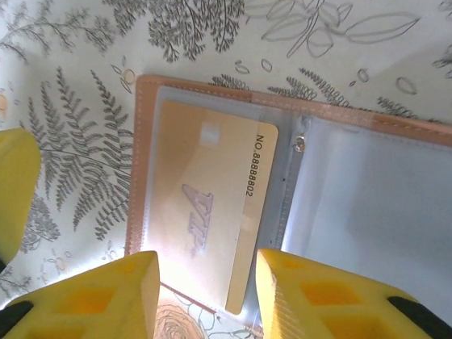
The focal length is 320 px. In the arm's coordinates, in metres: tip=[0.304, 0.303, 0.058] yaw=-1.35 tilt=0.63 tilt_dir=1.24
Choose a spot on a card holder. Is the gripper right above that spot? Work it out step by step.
Card holder: pixel (379, 194)
Spot straight below the gripper: (256, 224)
Error right in the image ≈ 0.042 m
Error up in the image ≈ 0.015 m
Image right, in the arm's axes = (cos(yaw), sin(yaw)) = (cos(-1.35), sin(-1.35)) = (0.219, -0.976)
Image up, in the arm's axes = (-sin(yaw), cos(yaw)) = (0.976, 0.219)
Move = error right × image right + error up × image up = 0.042 × (0.219, -0.976) + 0.015 × (0.976, 0.219) = (0.024, -0.038) m
New position = tip + move = (0.304, 0.303) + (0.024, -0.038) = (0.328, 0.265) m
Length of the move = √(0.024² + (-0.038)²) = 0.045 m
Lined up (within 0.02 m)? 0.045 ≥ 0.02, so no
